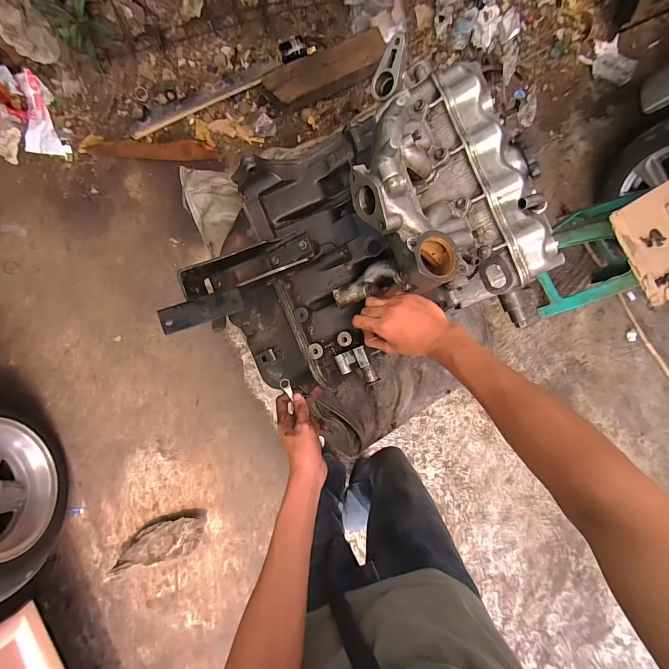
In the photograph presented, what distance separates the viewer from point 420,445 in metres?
1.273

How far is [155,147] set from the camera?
1128mm

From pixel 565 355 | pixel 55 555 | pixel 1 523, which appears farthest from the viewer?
pixel 565 355

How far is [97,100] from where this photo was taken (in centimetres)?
108.1

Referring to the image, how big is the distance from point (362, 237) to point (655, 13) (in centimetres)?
186.6

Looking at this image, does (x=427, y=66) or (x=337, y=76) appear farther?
(x=337, y=76)

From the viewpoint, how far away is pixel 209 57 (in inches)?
44.02

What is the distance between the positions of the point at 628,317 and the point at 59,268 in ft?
7.055

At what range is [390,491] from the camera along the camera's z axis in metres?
0.670

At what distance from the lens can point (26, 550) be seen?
855 mm

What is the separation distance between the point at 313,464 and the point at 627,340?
1.575 m

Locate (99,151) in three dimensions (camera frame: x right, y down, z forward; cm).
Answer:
(-78.3, -60.8, 111.0)

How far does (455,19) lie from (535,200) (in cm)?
130.0

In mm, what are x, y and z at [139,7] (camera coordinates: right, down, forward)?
(-578, -967, 987)

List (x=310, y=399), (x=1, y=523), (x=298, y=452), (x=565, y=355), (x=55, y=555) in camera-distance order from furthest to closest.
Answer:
1. (x=565, y=355)
2. (x=55, y=555)
3. (x=1, y=523)
4. (x=310, y=399)
5. (x=298, y=452)

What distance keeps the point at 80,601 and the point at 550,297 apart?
6.295ft

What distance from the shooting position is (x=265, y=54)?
1.142 meters

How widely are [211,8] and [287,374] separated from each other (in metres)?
1.261

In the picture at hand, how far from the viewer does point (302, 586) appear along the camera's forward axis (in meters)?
0.379

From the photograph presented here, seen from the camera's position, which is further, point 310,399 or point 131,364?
point 131,364

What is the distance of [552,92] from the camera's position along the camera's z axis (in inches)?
52.88

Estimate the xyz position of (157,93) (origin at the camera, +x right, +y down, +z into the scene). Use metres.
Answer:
(-0.590, -0.800, 1.108)

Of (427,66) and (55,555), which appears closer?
(427,66)
